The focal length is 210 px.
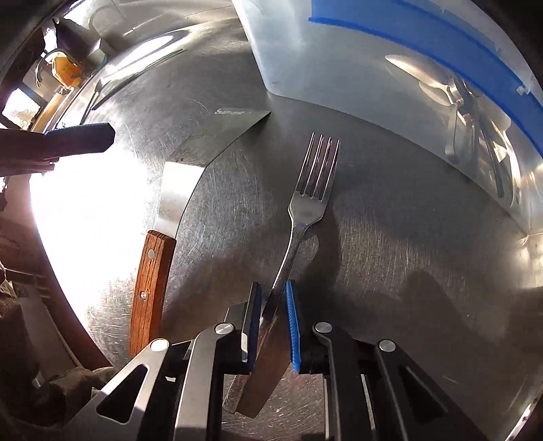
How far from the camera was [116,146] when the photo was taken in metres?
0.229

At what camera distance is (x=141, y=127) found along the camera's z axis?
9.02 inches

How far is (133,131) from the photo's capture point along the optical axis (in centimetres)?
23.0
